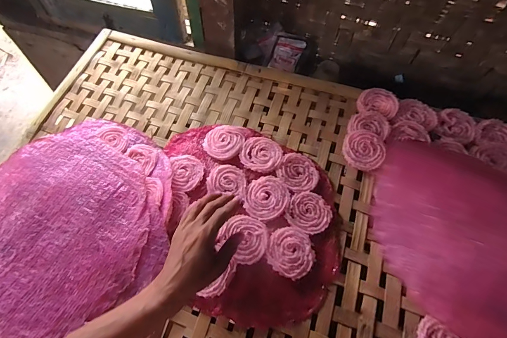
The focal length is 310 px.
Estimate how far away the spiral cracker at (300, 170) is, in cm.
56.6
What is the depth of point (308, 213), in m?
0.526
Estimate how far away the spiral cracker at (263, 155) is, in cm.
58.4
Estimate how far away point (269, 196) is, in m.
0.540
